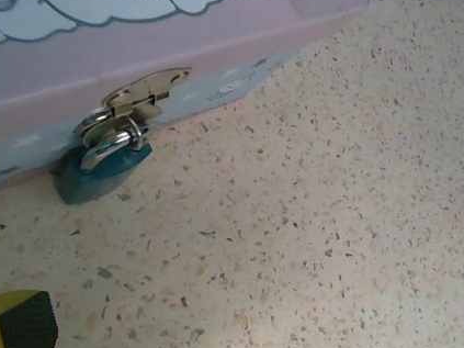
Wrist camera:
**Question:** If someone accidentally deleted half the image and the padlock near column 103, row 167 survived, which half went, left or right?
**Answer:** Right.

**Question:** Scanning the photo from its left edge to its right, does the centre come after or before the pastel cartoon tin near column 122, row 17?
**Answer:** After.

